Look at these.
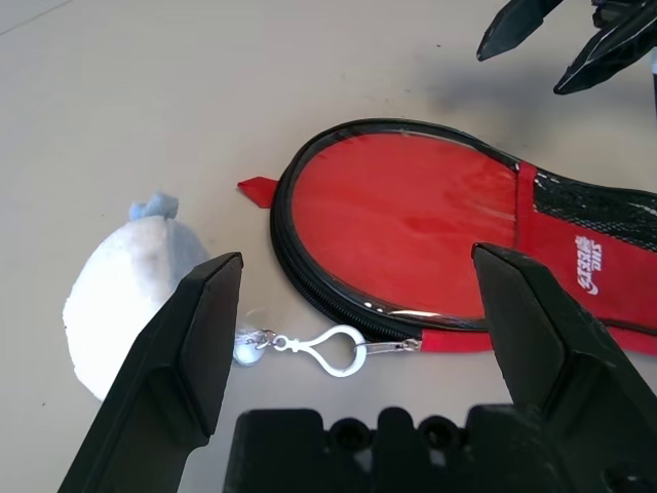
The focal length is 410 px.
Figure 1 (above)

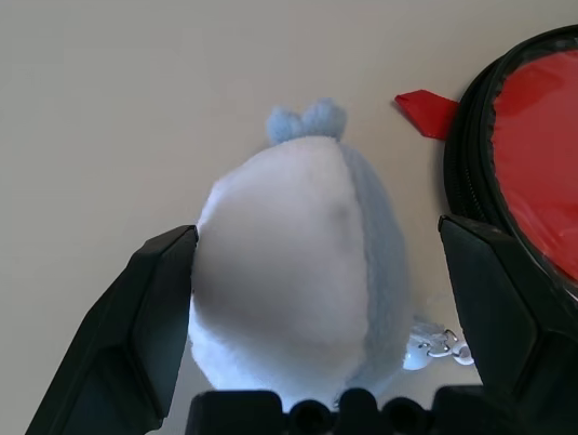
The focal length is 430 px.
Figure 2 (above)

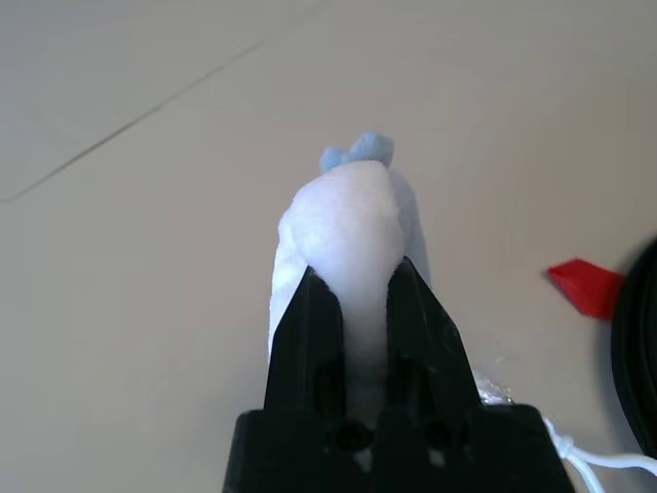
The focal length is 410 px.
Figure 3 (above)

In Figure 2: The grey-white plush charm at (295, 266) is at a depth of 11.5 cm.
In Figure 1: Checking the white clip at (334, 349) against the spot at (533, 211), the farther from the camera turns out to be the spot at (533, 211).
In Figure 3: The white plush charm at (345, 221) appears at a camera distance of 10.7 cm.
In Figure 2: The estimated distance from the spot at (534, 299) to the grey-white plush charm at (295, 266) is 5.6 cm.
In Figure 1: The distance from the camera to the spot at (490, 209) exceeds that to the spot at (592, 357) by 21.0 cm.
